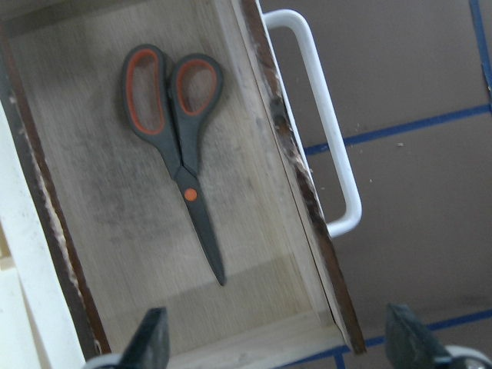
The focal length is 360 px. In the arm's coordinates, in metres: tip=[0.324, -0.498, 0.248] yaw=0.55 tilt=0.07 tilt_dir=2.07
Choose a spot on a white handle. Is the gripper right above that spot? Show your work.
White handle: pixel (287, 18)
Spot straight below the gripper: (263, 250)
Gap right in the image ~ 0.019 m
Gap up in the image ~ 0.168 m
Image right, in the arm's axes = (cos(yaw), sin(yaw)) = (cos(0.55), sin(0.55)) = (0.853, 0.523)
Image up, in the arm's axes = (-sin(yaw), cos(yaw)) = (-0.523, 0.853)
Move = gap right * image right + gap up * image up = 0.019 * (0.853, 0.523) + 0.168 * (-0.523, 0.853) = (-0.072, 0.153) m
Target = tip + move = (0.324, -0.498) + (-0.072, 0.153) = (0.252, -0.345) m
Length of the move = sqrt((-0.072)**2 + 0.153**2) = 0.169 m
Lined up (within 0.02 m)? 0.169 >= 0.02, so no
